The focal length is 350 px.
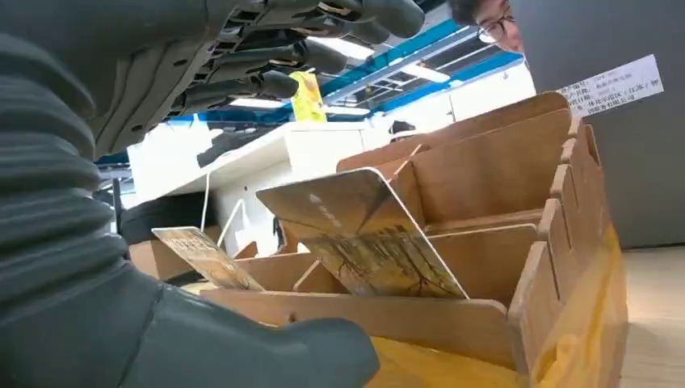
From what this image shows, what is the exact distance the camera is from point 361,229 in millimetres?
101

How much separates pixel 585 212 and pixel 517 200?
5.2 cm

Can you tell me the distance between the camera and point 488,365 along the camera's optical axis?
0.310 feet

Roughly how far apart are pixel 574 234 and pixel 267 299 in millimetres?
132

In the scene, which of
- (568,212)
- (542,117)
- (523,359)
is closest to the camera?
(523,359)

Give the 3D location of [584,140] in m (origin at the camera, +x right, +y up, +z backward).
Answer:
(0.113, 0.027, -0.164)

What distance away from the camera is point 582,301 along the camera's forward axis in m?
0.125

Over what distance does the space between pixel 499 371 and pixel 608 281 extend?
10.3 cm

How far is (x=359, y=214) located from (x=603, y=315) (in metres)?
0.118

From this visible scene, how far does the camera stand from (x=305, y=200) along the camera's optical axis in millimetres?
103

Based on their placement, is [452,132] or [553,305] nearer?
[553,305]

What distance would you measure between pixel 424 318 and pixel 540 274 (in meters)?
0.036

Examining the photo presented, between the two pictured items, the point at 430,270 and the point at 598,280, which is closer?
the point at 430,270

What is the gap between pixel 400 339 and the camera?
11.6 centimetres

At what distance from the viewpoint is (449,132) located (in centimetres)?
23.6

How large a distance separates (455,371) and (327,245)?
54 millimetres

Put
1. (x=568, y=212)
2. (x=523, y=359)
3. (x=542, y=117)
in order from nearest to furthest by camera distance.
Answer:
(x=523, y=359) → (x=568, y=212) → (x=542, y=117)

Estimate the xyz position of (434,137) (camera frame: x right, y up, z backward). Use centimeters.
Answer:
(6.1, 4.2, -24.5)

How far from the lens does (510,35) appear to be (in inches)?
26.66

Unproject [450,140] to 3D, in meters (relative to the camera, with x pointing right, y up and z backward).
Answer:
(0.070, 0.038, -0.237)

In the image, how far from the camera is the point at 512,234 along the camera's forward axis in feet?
0.388

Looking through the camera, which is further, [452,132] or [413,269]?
[452,132]

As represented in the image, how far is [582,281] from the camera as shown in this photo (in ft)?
0.419
